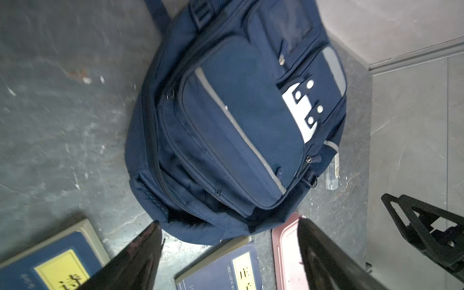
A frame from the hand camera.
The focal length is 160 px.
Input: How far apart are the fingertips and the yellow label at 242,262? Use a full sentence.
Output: The gap between the jaw tips and the yellow label at 242,262 is about 23.8 cm.
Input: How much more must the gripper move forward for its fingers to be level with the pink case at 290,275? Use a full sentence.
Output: The approach depth from the fingertips to the pink case is about 11.8 cm.
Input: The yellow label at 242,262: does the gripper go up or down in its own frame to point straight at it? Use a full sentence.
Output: In the tool frame, the vertical direction toward the yellow label at 242,262 is down.
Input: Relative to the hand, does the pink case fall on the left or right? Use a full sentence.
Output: Horizontally, the pink case is offset from the gripper to the right.
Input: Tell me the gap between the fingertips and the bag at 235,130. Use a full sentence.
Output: The bag is located 14.6 cm from the end effector's fingertips.
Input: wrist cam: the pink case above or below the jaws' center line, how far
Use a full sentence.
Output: For the arm to point straight at the pink case, its up/down shift in the gripper's own frame is 29.8 cm down.
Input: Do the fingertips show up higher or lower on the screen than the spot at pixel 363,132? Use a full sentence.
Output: In the photo, the fingertips appear lower than the spot at pixel 363,132.
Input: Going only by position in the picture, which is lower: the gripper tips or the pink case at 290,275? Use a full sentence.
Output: The pink case at 290,275 is lower in the picture.
